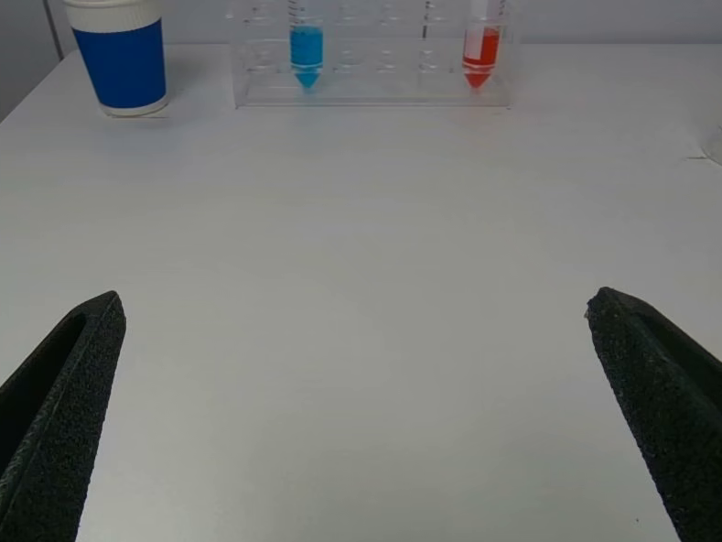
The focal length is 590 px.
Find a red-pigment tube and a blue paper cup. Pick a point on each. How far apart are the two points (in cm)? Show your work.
Red-pigment tube: at (479, 50), depth ≈ 50.0 cm
Blue paper cup: at (122, 55), depth ≈ 47.5 cm
Gap in the image plane ≈ 29.7 cm
Depth gap = 50.0 - 47.5 = 2.5 cm
Straight-line distance = sqrt(gap in the image plane^2 + depth gap^2) = sqrt(29.7^2 + 2.5^2) = 29.8 cm
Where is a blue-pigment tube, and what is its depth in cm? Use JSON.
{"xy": [306, 50], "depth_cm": 50.9}
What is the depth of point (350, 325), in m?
0.311
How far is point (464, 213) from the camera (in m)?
0.391
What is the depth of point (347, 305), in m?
0.324
